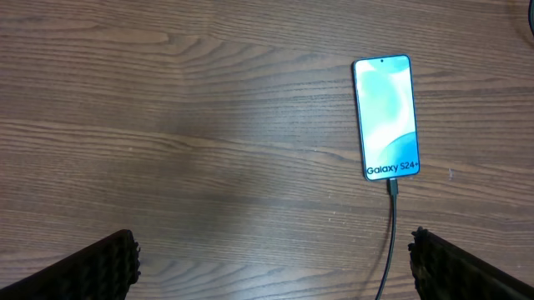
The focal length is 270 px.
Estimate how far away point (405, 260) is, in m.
0.373
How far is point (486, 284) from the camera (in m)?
0.063
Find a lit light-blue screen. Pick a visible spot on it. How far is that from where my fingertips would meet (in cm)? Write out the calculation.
Where the fingertips would meet: pixel (264, 246), depth ≈ 9.5 cm
Lit light-blue screen: pixel (385, 117), depth ≈ 34.8 cm
Ahead = object depth - fingertip depth = 34.8 - 9.5 = 25.3 cm
Right of the fingertips ≈ 15.3 cm
Down from the fingertips ≈ -7.7 cm
Straight-line distance = √(ahead² + right² + down²) = √(25.3² + 15.3² + (-7.7)²) = 30.6 cm
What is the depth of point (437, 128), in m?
0.364
